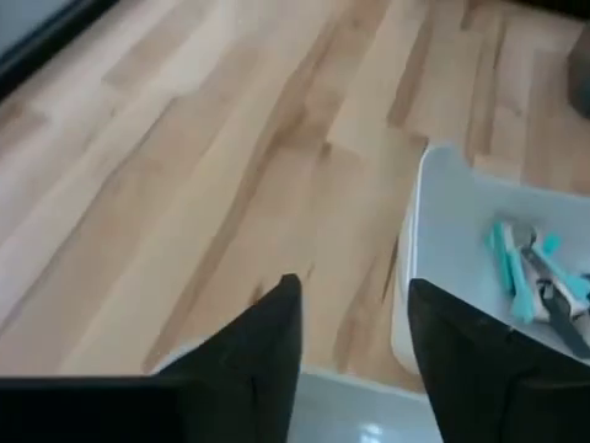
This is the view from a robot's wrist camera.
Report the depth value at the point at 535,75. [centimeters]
approx. 46.1 centimeters
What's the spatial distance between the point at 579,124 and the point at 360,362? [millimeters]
approx. 363 millimeters
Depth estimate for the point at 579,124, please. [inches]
approx. 16.4 inches
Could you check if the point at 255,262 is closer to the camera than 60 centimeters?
yep
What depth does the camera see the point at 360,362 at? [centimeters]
approx. 28.3 centimeters
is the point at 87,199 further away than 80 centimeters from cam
nope
